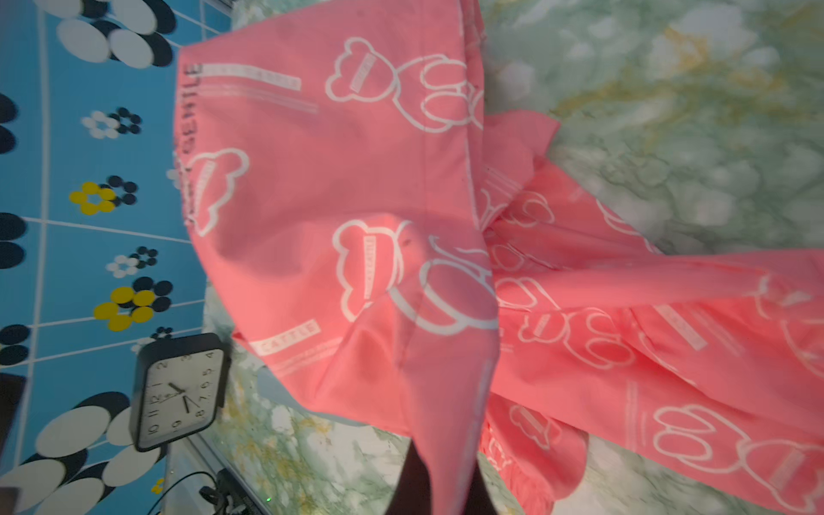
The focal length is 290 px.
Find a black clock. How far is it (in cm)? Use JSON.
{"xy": [181, 371], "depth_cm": 42.6}
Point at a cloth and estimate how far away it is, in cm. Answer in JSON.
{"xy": [387, 222], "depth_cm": 11.1}
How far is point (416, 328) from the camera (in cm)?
7.9
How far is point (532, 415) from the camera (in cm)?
20.1
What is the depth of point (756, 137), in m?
0.170
